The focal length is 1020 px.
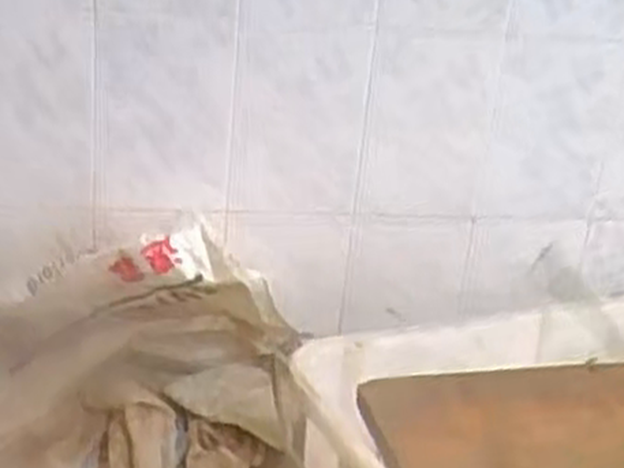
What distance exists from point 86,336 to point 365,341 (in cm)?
56.8

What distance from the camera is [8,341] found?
1.51 meters

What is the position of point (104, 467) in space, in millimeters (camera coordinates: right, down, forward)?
(-298, 336, 1450)

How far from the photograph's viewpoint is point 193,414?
4.905ft

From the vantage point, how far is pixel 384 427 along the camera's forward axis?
0.56m

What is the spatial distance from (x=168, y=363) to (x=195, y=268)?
0.18m

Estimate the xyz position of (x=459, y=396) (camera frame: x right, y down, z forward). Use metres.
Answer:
(0.085, 0.094, 0.588)

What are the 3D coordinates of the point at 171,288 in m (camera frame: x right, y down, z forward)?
(-0.203, 0.079, 1.461)

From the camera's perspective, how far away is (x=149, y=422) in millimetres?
1402

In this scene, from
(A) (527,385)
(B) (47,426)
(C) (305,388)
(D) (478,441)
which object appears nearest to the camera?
(D) (478,441)

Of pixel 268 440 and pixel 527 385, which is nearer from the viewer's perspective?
pixel 527 385

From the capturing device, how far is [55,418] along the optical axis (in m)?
1.43

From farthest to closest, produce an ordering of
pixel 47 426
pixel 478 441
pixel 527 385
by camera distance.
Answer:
pixel 47 426, pixel 527 385, pixel 478 441

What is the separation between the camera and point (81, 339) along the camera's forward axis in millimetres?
1538

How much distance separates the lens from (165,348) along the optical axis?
5.004ft

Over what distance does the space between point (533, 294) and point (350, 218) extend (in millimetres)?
344

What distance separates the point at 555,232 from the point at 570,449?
1.15 metres

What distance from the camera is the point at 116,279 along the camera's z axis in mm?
1455

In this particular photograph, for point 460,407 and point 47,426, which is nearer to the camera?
point 460,407

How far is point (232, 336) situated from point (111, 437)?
256mm

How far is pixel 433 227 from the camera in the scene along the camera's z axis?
1646mm

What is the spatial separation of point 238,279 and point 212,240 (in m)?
0.07
